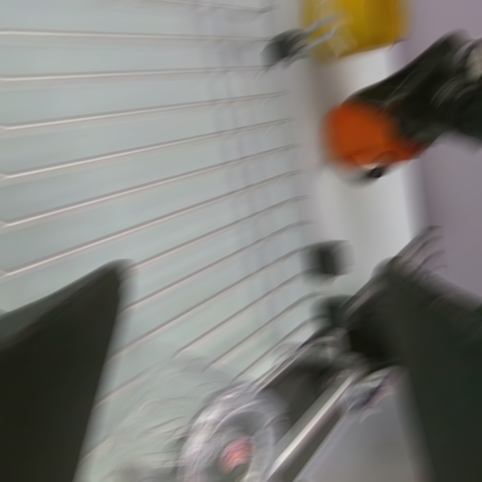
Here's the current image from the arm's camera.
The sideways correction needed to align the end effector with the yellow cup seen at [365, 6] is 4.6 inches right.
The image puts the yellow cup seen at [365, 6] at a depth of 17.8 inches.
